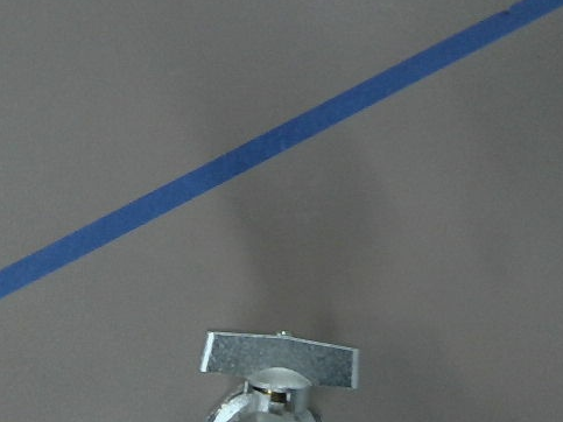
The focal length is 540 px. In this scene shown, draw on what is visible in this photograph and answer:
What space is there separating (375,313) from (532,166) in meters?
0.089

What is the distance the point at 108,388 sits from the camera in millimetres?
214

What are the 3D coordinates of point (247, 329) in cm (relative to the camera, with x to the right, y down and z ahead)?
(-1.4, 4.7, 21.7)

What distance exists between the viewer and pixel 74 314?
214mm

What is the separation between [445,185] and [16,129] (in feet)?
0.571

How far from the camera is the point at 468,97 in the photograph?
0.732ft

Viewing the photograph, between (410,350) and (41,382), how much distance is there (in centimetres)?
14.7

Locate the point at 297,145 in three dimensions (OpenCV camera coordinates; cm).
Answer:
(0.7, -2.7, 21.9)

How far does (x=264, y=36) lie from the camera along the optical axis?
21.9 centimetres

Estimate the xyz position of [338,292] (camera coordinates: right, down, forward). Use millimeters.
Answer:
(23, 33, 219)

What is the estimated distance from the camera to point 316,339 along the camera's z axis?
218 millimetres

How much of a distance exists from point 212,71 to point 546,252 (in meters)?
0.155

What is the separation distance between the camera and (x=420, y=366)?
22.0 cm

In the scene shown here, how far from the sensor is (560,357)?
22.3 cm

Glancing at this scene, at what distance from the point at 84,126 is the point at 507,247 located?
17.8cm

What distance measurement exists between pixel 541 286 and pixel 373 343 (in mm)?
73

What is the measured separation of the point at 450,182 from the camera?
222mm

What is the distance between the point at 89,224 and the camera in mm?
214
